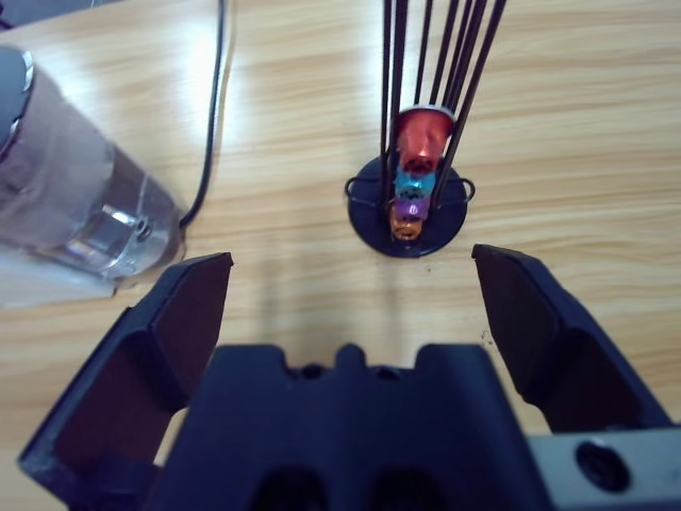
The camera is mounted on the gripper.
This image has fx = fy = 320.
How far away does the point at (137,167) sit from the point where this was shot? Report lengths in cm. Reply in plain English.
That's 25.4 centimetres.

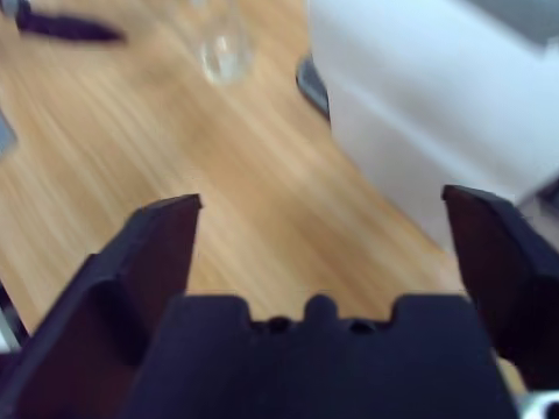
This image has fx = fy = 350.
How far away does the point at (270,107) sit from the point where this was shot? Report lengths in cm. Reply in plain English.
That's 41.9 centimetres.

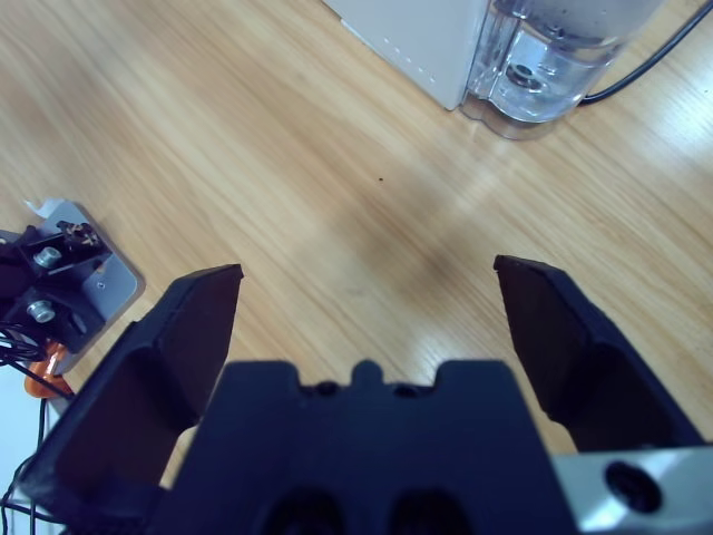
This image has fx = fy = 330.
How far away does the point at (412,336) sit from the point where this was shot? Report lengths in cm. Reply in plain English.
That's 24.7 centimetres.

